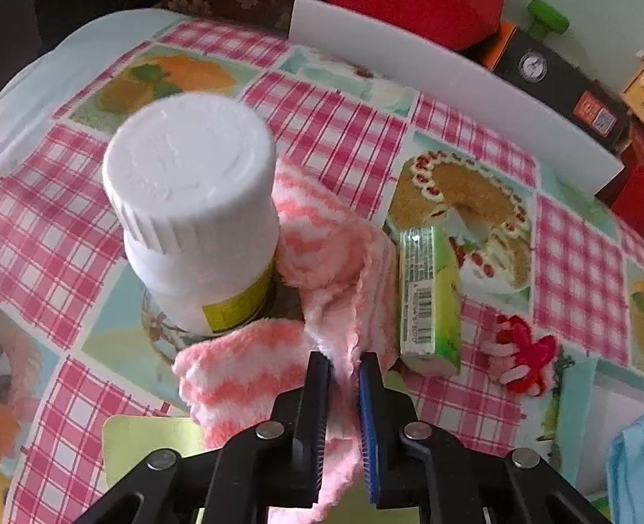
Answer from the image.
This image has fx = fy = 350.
Input: Which is at a greater distance from the camera, the spot at column 624, row 326 or the spot at column 102, row 207?
A. the spot at column 102, row 207 B. the spot at column 624, row 326
Output: B
Input: Estimate how far the spot at column 102, row 207 lies from the spot at column 554, row 382 in the physical scene.
A. 0.096 metres B. 0.054 metres C. 0.304 metres D. 0.171 metres
Output: C
Input: From this vantage point, how far off is the spot at column 554, row 382?
A. 0.184 metres B. 0.296 metres C. 0.477 metres D. 0.770 metres
Output: A
Input: How much distance lies between the spot at column 624, row 326 and the spot at column 230, row 281, point to point?
A. 0.311 metres B. 0.069 metres C. 0.146 metres D. 0.032 metres
Output: A
